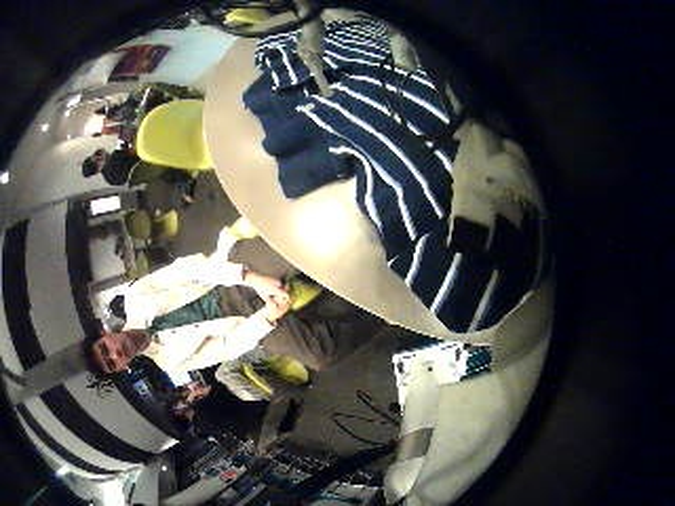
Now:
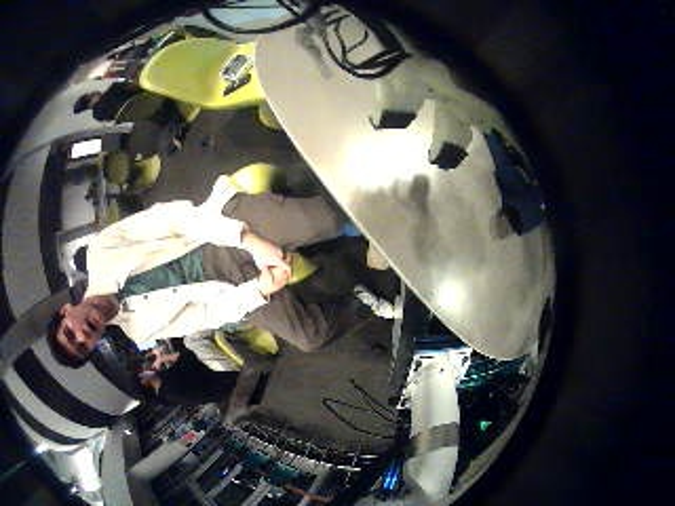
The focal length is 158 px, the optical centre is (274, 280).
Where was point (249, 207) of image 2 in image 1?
[249, 251]
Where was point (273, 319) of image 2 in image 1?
[283, 342]
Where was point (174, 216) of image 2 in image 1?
[190, 266]
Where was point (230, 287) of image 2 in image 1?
[244, 319]
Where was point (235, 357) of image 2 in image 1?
[263, 386]
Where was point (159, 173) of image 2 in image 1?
[178, 227]
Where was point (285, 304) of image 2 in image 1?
[291, 327]
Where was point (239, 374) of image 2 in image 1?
[269, 403]
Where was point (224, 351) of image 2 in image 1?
[253, 381]
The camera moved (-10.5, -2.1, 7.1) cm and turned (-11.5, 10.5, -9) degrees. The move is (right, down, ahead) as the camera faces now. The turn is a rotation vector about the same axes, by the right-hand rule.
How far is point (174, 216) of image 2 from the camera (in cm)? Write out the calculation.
Same point in image 1: (190, 266)
Lens distortion: too large to triangulate
Depth by eye ≈ 43.7 cm
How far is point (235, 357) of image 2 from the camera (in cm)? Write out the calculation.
Same point in image 1: (263, 386)
Lens distortion: too large to triangulate
Depth by eye ≈ 106.8 cm
